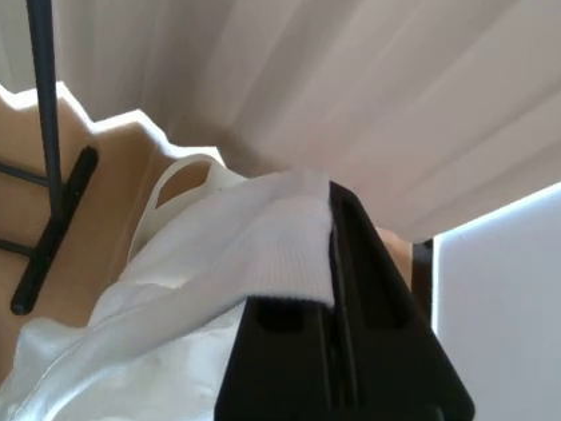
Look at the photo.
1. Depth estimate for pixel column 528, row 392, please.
0.858 m.
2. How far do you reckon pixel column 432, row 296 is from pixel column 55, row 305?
0.964 m.
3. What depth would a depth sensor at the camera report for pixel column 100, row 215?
1.016 m.
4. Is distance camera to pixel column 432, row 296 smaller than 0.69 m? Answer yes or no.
No.
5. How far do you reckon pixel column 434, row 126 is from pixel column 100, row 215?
0.770 m.
